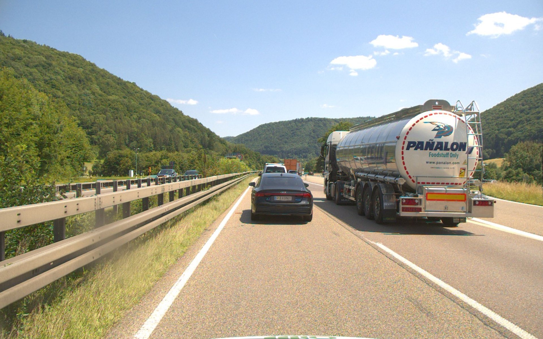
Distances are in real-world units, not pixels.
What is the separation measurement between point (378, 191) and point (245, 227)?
4.55 metres

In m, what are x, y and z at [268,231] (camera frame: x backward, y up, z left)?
(-11.46, -1.55, 0.19)

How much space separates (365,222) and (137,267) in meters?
8.63

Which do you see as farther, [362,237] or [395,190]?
[395,190]

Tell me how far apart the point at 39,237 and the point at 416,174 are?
8.91m

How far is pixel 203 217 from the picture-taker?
12.9 meters

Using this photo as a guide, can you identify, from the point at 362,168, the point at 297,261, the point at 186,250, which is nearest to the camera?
the point at 297,261

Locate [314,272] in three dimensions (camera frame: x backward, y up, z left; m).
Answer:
(-6.87, -1.51, -0.58)

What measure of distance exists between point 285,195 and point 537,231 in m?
6.70

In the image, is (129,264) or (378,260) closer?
(129,264)

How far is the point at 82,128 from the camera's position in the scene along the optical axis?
204ft

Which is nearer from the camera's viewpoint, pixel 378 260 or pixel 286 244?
pixel 378 260

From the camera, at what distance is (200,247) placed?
29.4 ft

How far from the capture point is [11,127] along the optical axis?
150 ft

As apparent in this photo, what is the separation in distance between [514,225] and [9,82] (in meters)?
55.2

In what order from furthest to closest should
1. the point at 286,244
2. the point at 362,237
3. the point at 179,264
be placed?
the point at 362,237 → the point at 286,244 → the point at 179,264

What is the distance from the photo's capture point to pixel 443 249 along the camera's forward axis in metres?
9.07

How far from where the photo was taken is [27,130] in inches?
1955

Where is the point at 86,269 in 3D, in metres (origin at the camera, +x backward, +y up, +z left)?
(-5.99, -1.29, 2.48)

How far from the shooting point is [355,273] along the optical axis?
22.5 feet

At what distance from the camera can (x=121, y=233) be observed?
663cm

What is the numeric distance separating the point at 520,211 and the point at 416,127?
32.5 feet

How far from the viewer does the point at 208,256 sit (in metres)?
7.93
